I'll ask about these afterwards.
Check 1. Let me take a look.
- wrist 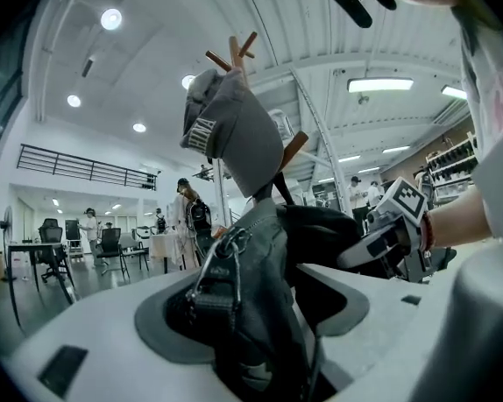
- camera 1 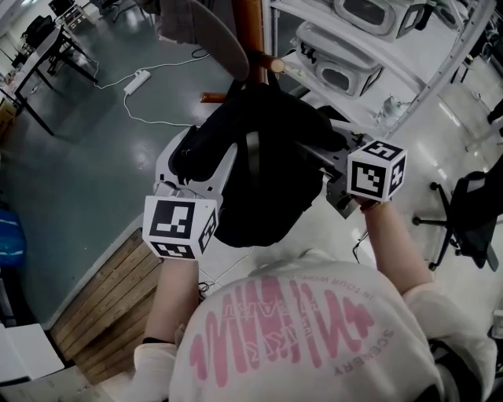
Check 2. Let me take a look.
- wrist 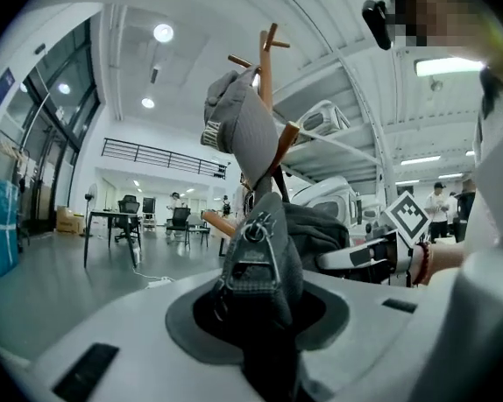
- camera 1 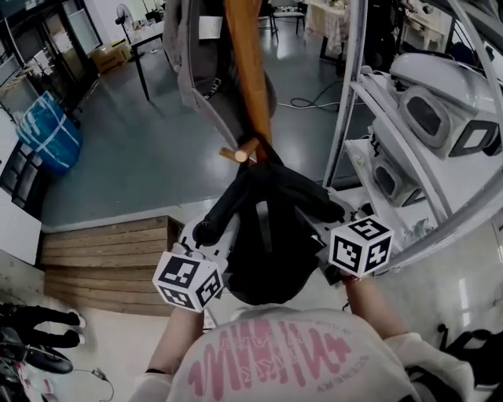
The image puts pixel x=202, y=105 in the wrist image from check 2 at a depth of 4.4m.
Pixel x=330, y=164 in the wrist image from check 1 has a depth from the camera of 0.5m.
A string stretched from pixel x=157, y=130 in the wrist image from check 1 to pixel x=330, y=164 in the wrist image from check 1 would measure 6.2m.
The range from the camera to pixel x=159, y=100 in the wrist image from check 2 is 3.7m.
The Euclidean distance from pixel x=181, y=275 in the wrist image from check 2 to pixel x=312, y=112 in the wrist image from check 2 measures 2.0m.
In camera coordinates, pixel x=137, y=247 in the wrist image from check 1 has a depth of 2.2m.
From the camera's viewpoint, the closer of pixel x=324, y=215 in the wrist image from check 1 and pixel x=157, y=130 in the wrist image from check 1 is pixel x=324, y=215 in the wrist image from check 1.
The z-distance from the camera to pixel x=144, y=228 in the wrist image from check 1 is 4.1m.
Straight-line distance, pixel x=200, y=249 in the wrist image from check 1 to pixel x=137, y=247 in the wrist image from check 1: 2.1m.
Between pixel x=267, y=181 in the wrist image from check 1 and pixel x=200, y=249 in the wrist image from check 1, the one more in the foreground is pixel x=267, y=181 in the wrist image from check 1.
